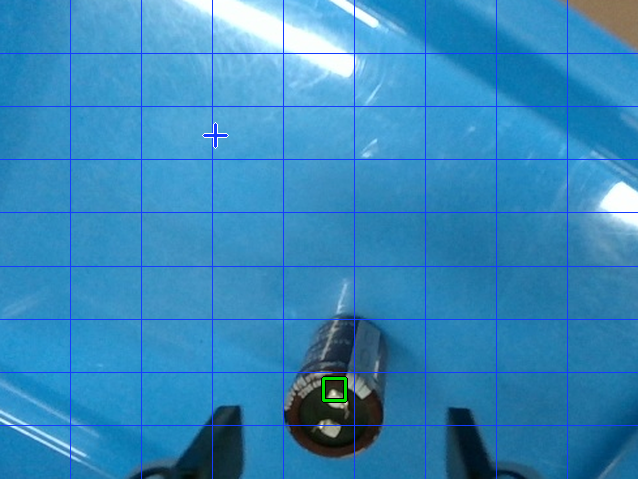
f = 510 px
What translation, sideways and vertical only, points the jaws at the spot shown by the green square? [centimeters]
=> 0.1 cm to the left; 2.6 cm up
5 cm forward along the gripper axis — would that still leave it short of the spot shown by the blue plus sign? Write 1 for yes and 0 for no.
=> 0
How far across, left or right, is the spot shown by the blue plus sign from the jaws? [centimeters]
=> 4.5 cm to the left
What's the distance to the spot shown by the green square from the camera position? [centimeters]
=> about 14.5 cm
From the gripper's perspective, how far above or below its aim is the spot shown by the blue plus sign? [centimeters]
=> 10.3 cm up
